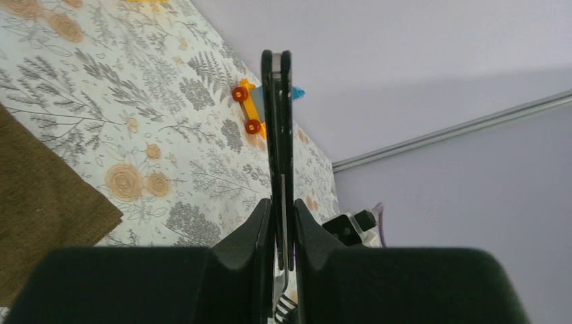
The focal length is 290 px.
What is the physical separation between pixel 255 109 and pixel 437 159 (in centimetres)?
66.4

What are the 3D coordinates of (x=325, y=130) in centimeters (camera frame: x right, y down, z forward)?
(11.5, -10.4, 87.6)

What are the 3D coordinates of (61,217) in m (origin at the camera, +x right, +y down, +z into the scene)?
(-0.165, 0.038, 0.209)

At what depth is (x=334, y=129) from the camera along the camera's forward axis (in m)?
0.875

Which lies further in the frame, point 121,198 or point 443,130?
point 443,130

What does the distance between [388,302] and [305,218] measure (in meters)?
0.080

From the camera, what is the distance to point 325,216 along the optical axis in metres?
0.801

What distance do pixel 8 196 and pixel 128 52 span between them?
215 mm

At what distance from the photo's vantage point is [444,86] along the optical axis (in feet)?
2.443

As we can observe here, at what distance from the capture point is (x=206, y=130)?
1.419 ft

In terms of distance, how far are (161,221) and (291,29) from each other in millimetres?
438

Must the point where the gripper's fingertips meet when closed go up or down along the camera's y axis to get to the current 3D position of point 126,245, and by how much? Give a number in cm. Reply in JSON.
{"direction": "down", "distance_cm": 5.6}

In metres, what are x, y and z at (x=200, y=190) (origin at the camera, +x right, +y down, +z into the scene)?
(-0.115, 0.033, 0.384)

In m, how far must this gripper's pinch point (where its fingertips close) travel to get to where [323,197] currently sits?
0.696

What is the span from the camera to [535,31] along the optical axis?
0.616 meters

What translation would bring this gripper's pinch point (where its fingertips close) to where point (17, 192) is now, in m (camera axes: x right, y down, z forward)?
(-0.180, -0.001, 0.044)

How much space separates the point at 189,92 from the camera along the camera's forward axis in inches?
16.67

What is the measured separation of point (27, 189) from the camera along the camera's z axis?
0.197 metres

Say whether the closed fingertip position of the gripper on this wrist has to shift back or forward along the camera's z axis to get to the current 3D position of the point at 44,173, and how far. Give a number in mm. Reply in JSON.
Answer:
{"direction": "forward", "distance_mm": 54}

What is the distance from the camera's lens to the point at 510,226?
766mm

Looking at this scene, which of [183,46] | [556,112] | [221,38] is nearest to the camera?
[183,46]

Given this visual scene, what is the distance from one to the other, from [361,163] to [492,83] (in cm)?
44.1

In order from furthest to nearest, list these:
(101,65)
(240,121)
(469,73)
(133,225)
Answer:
(469,73) > (240,121) > (101,65) > (133,225)

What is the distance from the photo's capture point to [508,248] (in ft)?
2.460

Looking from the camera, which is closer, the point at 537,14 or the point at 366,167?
the point at 537,14

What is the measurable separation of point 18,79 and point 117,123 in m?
0.083
